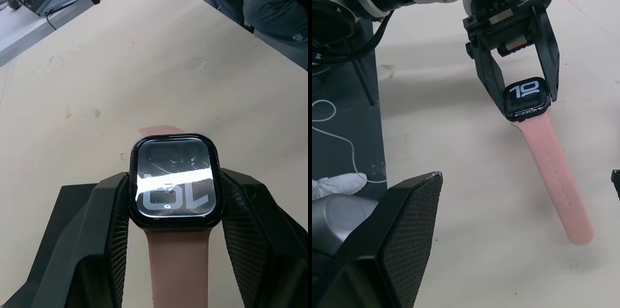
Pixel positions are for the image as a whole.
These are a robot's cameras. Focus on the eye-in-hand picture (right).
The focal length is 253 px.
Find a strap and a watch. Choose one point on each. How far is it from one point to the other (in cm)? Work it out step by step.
Strap: pixel (556, 183), depth ≈ 17.8 cm
Watch: pixel (526, 98), depth ≈ 18.1 cm
Difference in the image plane ≈ 6.4 cm
Depth difference = 18.1 - 17.8 = 0.3 cm
Total distance = √(difference in the image plane² + depth difference²) = √(6.4² + 0.3²) = 6.4 cm
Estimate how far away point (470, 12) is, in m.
0.21
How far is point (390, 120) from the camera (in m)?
0.30
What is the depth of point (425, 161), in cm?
26.7
